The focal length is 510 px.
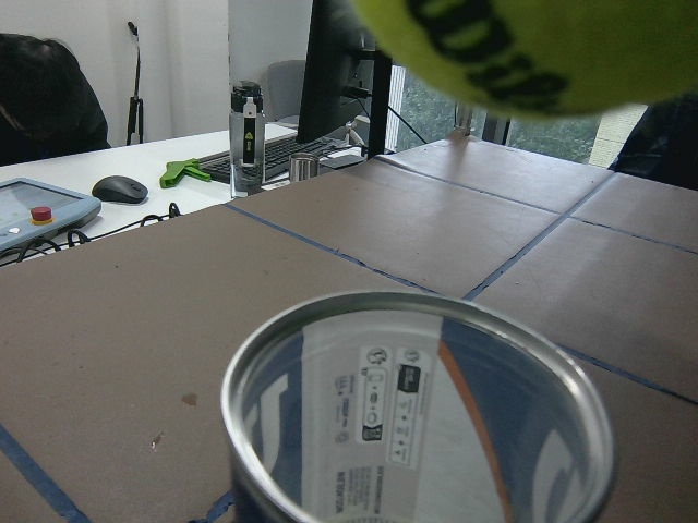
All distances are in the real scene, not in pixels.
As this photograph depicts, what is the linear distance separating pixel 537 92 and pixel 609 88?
0.02 metres

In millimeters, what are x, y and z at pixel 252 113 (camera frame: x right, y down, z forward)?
(-183, -284, 955)

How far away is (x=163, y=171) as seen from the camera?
1.18 metres

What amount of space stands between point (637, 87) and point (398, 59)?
0.209ft

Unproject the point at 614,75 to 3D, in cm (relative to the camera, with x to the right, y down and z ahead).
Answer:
(6.4, -4.5, 12.1)

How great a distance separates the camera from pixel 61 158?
3.911ft

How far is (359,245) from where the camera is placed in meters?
0.67

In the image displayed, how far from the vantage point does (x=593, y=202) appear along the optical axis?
0.93 m

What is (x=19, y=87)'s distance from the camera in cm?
119.4

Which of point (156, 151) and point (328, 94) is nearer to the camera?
point (328, 94)

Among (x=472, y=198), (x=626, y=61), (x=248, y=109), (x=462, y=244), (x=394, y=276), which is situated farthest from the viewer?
(x=248, y=109)

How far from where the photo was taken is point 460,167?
1.06 metres

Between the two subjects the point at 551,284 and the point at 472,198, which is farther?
the point at 472,198

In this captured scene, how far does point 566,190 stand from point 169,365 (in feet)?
2.73

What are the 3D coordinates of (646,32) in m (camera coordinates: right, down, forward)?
(0.065, -0.051, 0.110)

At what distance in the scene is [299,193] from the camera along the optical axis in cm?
83.2

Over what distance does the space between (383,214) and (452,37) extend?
65.8 centimetres

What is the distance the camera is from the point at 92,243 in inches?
24.08

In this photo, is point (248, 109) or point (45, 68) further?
point (45, 68)

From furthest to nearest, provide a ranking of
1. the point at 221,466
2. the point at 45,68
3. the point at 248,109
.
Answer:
the point at 45,68 → the point at 248,109 → the point at 221,466

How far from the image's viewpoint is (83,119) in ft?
4.36

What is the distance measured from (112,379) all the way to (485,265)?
449 millimetres

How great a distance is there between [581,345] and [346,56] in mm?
799
